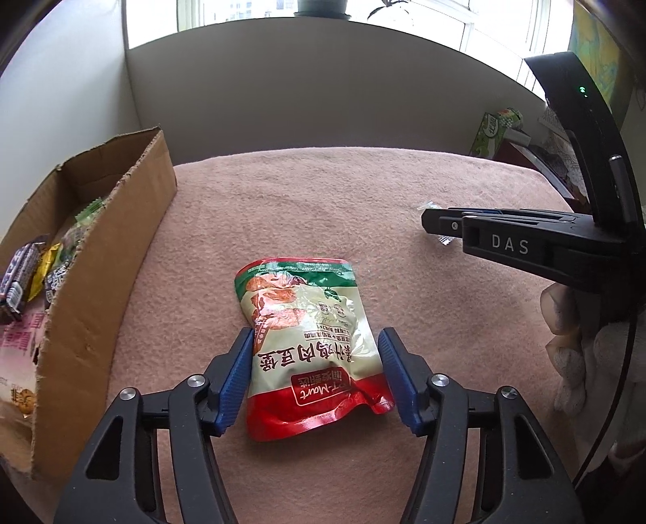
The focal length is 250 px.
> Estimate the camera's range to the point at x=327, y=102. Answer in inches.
About 21.8 in
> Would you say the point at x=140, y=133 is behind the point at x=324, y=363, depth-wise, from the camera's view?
Yes
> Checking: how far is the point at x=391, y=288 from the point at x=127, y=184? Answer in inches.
About 6.9 in
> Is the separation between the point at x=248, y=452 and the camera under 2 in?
No
